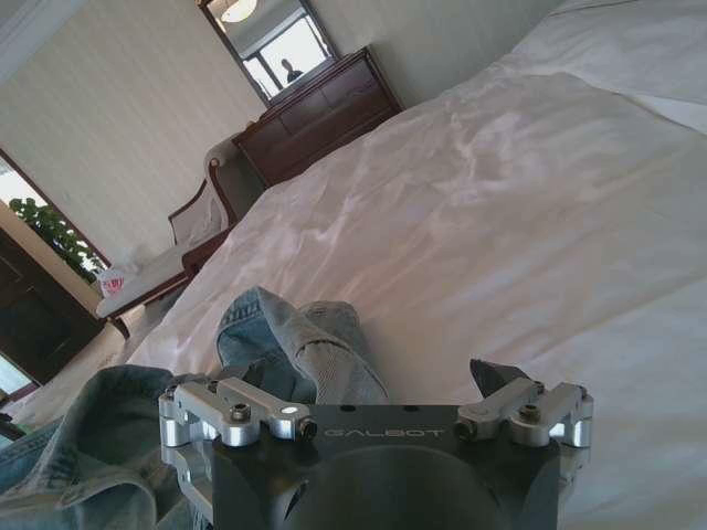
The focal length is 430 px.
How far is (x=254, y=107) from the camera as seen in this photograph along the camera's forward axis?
11.577 feet

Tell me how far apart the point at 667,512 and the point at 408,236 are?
49.7cm

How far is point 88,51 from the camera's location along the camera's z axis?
11.268 feet

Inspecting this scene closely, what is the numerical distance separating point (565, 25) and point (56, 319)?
5134 millimetres

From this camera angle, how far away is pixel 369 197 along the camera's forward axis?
89.8 centimetres

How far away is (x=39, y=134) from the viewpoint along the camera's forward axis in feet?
12.486

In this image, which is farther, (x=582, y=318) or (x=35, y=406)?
(x=35, y=406)

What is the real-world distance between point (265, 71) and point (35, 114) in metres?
2.110

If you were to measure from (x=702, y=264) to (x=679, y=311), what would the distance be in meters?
0.046

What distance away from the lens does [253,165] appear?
3281 millimetres

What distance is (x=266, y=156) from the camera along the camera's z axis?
3.225 meters

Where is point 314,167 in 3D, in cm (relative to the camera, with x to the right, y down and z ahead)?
(-12.7, -37.6, 163.0)

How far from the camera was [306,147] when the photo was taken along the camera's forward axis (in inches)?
124.49

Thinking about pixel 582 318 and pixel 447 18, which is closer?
pixel 582 318

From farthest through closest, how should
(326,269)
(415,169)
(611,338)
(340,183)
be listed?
(340,183) > (415,169) > (326,269) > (611,338)

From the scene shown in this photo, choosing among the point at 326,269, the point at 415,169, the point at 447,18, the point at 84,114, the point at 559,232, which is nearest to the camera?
the point at 559,232

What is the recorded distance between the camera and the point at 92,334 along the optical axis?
15.639 feet

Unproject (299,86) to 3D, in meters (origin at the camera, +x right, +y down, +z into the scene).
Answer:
(-0.377, -1.417, 3.384)

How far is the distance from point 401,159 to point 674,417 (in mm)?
899

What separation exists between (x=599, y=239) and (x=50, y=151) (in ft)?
15.280

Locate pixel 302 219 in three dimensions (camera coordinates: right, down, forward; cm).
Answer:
(-11.0, -11.5, 104.3)

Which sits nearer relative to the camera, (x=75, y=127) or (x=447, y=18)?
(x=447, y=18)

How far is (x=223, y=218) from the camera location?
3.243m
